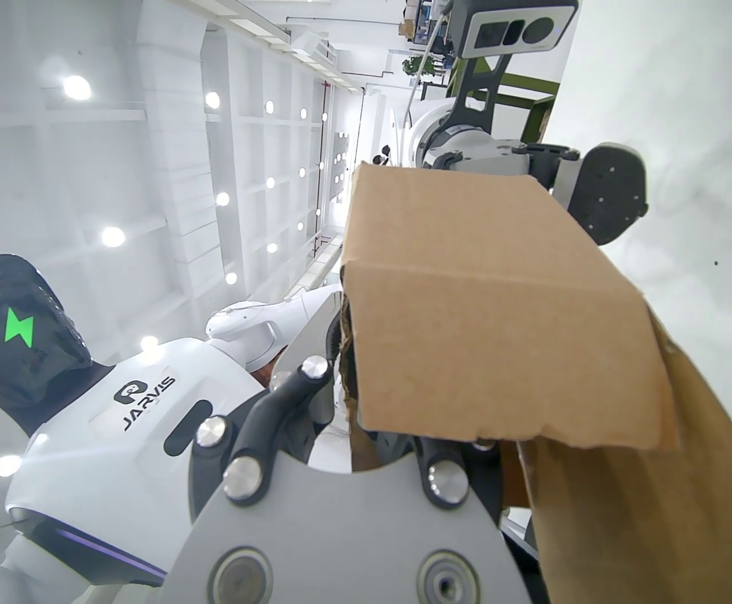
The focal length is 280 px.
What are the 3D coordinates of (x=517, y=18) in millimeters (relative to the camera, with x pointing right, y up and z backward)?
(90, 154, -136)

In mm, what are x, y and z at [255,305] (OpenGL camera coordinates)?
(-209, -27, -552)

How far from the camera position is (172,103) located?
3.48 m

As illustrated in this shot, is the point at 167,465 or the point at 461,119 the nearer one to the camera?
the point at 461,119

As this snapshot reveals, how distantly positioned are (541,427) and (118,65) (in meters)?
4.94

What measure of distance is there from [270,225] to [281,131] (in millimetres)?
1930

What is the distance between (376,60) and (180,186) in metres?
4.88

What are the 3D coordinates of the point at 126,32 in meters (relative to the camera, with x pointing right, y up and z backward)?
(-2.767, 3.119, -2.839)

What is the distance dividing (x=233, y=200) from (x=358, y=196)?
17.296ft

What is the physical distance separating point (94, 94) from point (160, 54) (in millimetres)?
981

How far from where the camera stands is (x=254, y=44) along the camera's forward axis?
4.24 meters

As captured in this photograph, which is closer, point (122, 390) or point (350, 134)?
point (122, 390)

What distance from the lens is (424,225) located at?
3.07 inches

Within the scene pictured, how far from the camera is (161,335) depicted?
4.05 meters

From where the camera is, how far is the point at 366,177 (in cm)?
10.2

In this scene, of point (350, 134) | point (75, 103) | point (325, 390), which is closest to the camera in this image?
point (325, 390)

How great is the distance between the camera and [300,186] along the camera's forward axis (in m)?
6.54

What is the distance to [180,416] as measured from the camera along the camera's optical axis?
304mm

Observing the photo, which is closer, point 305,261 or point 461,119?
point 461,119

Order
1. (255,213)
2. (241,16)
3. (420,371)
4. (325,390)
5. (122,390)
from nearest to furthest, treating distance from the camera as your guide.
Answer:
(420,371)
(325,390)
(122,390)
(241,16)
(255,213)

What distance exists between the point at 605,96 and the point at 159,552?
2.390 ft

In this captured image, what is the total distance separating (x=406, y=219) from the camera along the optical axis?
80 mm

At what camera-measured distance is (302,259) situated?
699.5 centimetres
